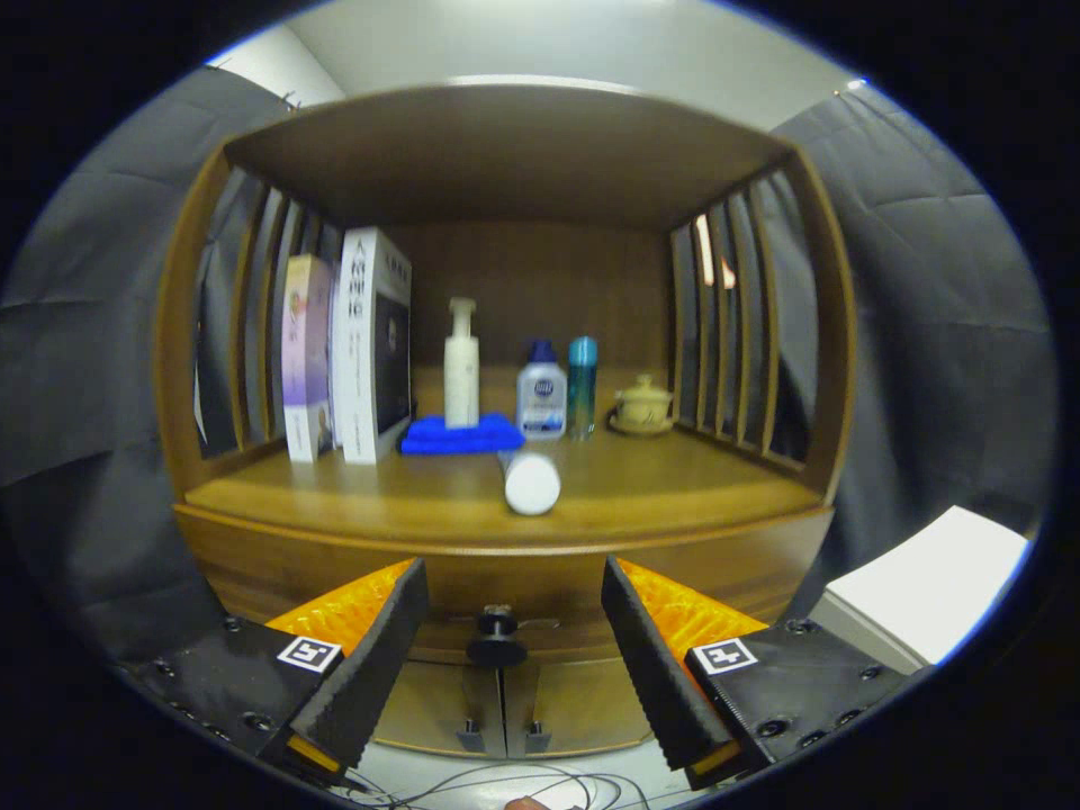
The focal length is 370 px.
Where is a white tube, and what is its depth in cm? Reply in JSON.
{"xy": [533, 482], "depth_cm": 22.4}
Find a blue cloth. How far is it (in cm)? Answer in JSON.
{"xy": [494, 437], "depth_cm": 39.5}
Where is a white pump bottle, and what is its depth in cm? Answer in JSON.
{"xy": [458, 375], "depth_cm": 42.9}
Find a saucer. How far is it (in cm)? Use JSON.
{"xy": [658, 429], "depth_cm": 46.3}
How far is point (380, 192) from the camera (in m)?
0.317
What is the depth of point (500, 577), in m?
0.182
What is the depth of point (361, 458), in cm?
33.3
